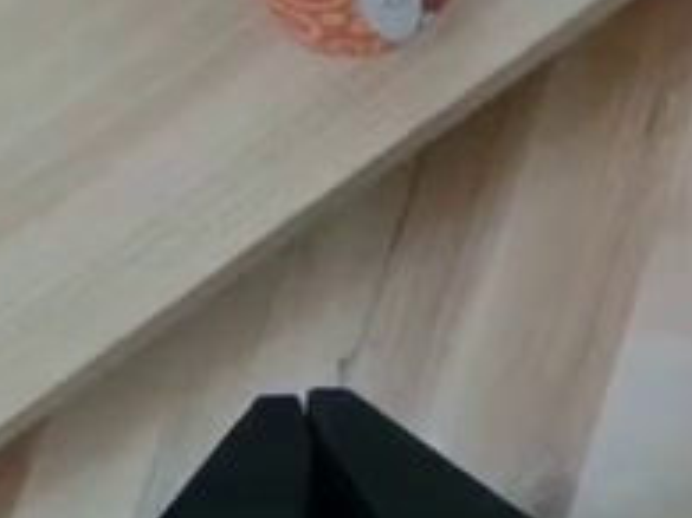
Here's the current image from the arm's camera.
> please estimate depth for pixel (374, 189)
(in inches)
around 15.3 in
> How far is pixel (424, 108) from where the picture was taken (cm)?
around 34.1 cm
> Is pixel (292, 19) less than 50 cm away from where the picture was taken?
yes
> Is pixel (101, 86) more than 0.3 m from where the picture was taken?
yes
